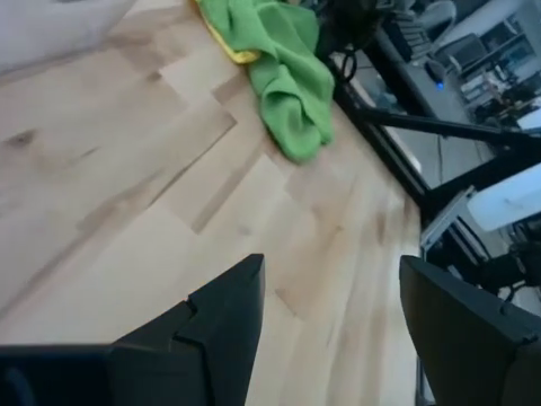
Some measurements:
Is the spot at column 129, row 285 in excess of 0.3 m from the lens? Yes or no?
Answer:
no
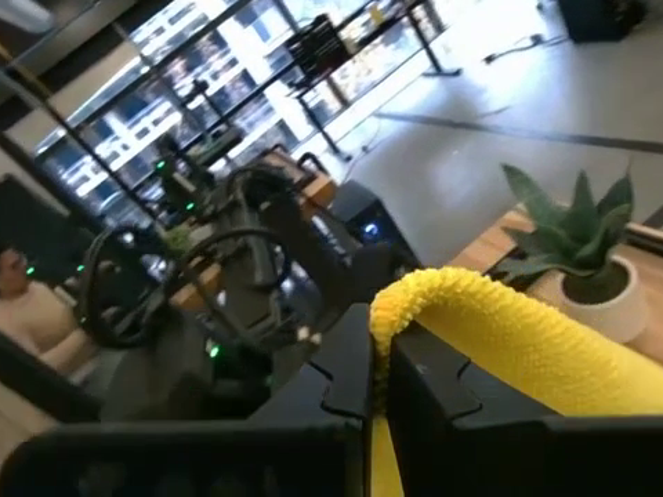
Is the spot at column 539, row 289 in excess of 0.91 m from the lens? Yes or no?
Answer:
no
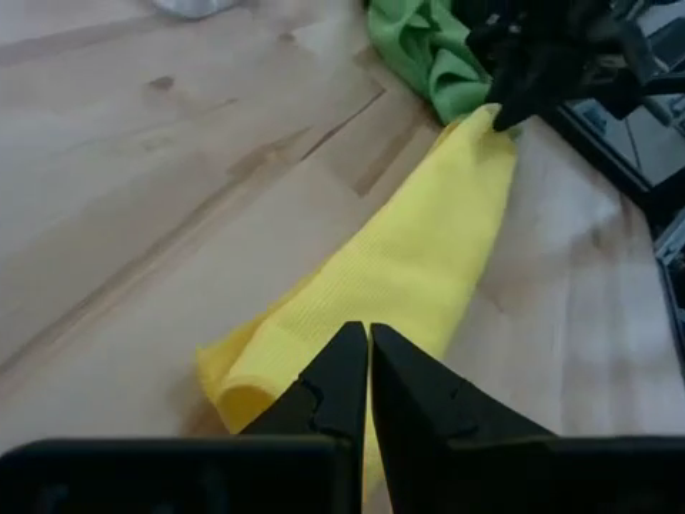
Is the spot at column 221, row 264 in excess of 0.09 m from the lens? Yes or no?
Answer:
yes
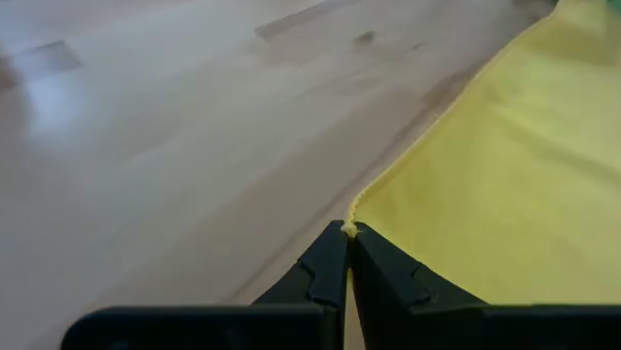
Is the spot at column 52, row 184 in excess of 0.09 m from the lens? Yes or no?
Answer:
yes
